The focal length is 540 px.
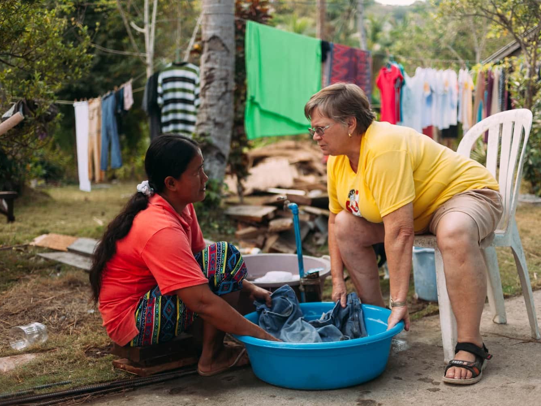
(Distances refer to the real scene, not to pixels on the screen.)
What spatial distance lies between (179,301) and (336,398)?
758 millimetres

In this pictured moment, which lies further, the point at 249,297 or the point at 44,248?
the point at 44,248

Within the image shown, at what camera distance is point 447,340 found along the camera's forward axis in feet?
7.48

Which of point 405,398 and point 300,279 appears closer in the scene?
point 405,398

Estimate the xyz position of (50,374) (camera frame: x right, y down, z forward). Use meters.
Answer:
(-0.97, 0.76, 2.43)

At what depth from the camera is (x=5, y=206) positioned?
5.77 m

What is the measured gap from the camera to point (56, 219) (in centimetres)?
651

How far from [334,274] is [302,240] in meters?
2.60

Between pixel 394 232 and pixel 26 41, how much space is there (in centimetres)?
274

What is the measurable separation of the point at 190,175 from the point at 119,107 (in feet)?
13.8

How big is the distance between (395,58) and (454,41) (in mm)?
6861

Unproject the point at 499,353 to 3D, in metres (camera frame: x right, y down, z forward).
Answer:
(1.03, 0.67, 2.42)

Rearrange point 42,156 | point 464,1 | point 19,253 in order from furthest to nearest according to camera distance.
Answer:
1. point 42,156
2. point 464,1
3. point 19,253

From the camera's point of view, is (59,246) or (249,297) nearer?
(249,297)

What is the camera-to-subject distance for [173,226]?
220 centimetres

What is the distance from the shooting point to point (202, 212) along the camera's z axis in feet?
18.0

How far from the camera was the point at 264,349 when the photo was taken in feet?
7.16

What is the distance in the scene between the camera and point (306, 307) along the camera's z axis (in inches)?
109

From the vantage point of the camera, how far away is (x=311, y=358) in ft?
6.95

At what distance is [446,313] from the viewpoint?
7.46 ft

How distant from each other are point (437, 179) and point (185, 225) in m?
1.13

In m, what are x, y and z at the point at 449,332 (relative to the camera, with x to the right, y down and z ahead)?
(0.75, 0.54, 2.27)

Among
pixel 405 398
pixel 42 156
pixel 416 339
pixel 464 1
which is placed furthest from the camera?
pixel 42 156
